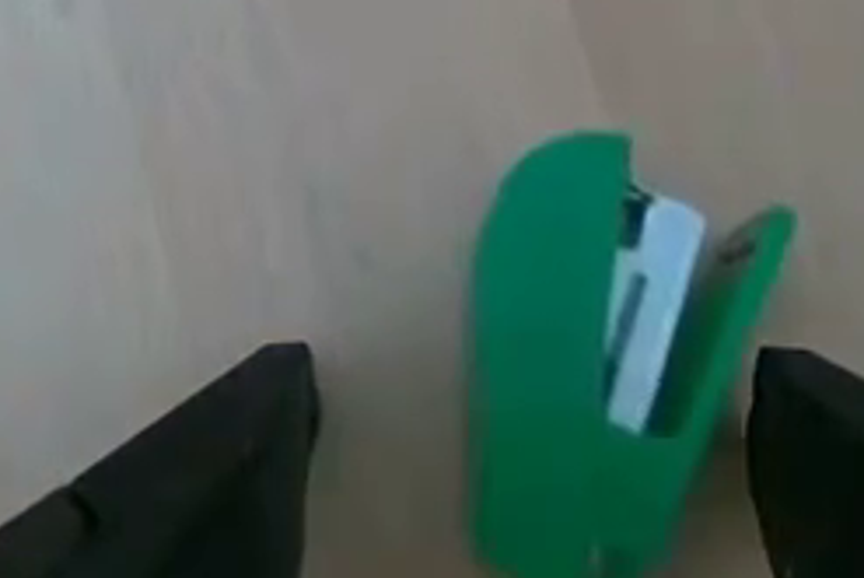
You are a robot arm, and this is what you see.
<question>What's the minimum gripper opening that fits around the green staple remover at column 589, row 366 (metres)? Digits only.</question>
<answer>0.022</answer>
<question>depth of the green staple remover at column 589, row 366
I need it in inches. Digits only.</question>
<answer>3.7</answer>
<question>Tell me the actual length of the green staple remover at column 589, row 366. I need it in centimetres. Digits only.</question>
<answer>3.5</answer>
